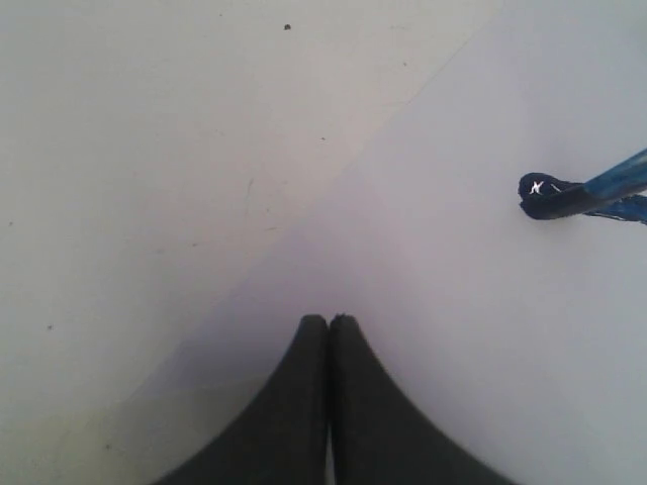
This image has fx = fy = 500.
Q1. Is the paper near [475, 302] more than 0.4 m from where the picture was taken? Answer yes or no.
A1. no

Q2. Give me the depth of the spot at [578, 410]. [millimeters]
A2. 157 mm

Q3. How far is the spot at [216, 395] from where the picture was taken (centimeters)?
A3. 12.2 cm

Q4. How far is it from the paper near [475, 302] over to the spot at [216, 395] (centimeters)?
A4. 8.8 cm

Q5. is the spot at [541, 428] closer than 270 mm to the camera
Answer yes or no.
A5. yes

